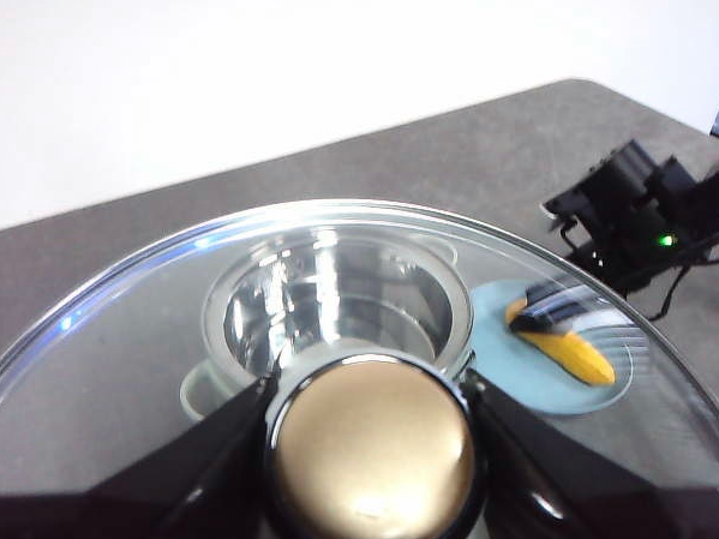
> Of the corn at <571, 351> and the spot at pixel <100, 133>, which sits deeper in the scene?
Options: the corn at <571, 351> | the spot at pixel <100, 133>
the spot at pixel <100, 133>
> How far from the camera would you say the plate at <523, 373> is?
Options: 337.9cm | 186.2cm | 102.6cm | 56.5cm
56.5cm
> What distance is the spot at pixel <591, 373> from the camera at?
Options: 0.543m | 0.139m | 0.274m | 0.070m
0.543m
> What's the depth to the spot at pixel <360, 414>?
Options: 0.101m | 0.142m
0.101m
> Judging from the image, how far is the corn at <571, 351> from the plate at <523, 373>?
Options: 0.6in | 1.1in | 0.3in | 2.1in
2.1in
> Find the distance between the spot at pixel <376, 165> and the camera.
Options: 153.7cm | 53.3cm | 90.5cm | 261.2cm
90.5cm
